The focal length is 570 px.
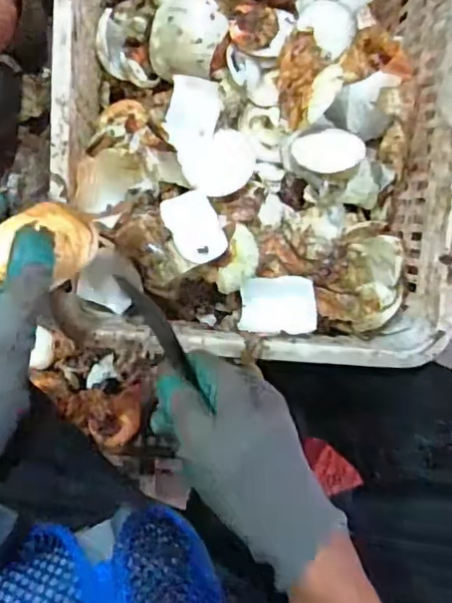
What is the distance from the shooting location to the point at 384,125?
0.585 metres

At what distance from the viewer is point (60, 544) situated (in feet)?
1.241

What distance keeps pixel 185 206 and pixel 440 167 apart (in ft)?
0.752

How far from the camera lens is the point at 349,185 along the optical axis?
0.580 m

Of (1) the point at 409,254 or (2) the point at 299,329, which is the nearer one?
(2) the point at 299,329

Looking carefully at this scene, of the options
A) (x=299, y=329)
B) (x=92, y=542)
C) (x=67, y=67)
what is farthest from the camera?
(x=299, y=329)

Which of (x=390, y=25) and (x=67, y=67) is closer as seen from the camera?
(x=67, y=67)

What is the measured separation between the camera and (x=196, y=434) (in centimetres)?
37.5

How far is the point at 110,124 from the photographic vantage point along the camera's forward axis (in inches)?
23.67

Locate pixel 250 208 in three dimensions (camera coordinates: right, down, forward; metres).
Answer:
(0.020, -0.089, 0.545)

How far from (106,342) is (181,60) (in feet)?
1.040

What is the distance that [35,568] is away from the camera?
370mm

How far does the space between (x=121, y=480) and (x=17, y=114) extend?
0.524 m

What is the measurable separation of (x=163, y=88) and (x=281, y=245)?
23.7 cm

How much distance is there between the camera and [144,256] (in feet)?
1.678

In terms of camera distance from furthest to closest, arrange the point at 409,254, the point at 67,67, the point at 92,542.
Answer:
1. the point at 409,254
2. the point at 67,67
3. the point at 92,542

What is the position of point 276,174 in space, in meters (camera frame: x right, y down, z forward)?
(0.047, -0.129, 0.582)

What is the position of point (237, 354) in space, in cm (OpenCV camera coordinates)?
(0.6, 4.5, 51.4)

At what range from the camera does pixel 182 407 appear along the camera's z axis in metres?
0.388

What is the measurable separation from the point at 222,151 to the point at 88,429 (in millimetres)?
405

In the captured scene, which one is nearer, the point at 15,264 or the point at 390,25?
the point at 15,264

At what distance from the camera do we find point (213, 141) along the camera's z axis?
591mm

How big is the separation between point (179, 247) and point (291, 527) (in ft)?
0.849
